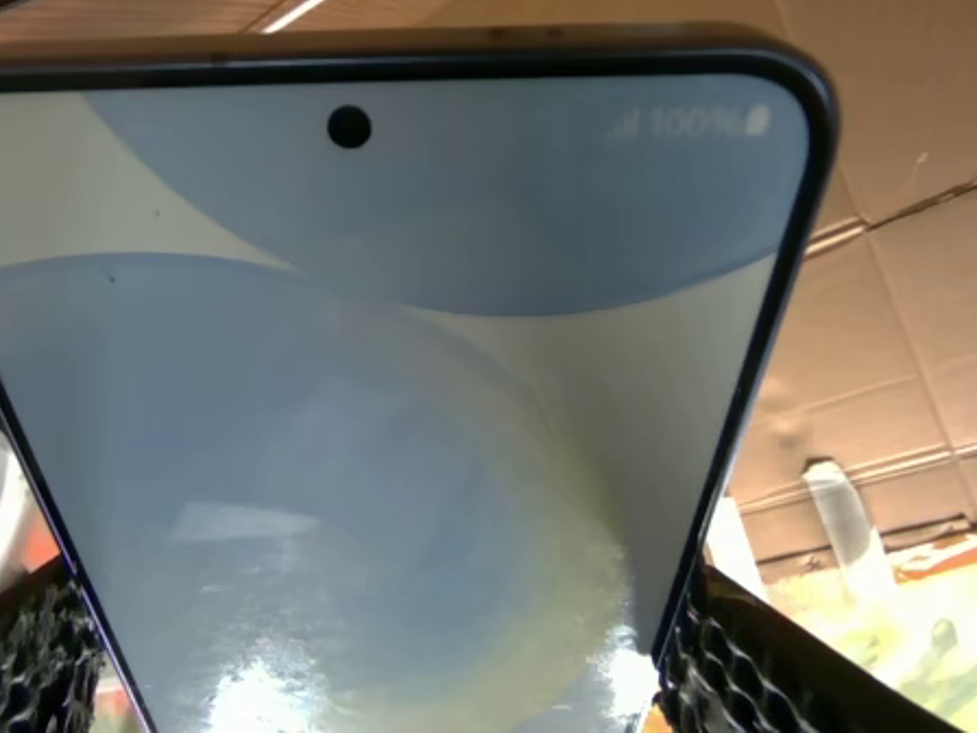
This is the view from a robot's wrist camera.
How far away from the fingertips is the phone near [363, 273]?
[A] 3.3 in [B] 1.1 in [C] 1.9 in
[C]
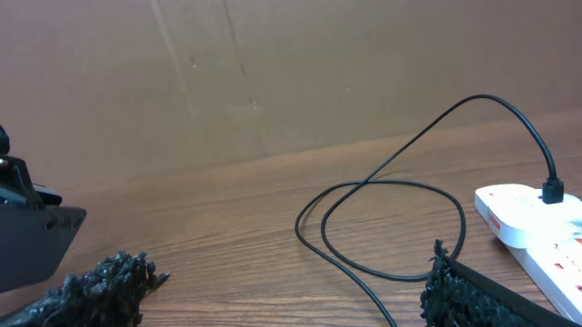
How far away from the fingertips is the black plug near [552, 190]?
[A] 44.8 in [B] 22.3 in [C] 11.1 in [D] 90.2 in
[C]
